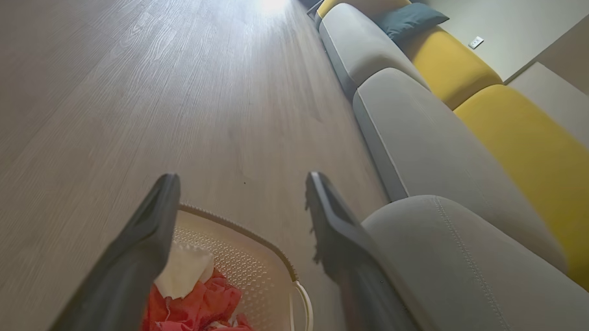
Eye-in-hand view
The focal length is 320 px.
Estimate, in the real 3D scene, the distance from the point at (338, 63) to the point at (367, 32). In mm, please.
274 mm
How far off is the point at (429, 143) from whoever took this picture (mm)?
1329 mm
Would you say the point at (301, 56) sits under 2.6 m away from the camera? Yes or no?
Yes
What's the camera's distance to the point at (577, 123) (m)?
1.793 m
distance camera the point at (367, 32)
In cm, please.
213.0 cm
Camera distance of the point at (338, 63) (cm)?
218.7 cm
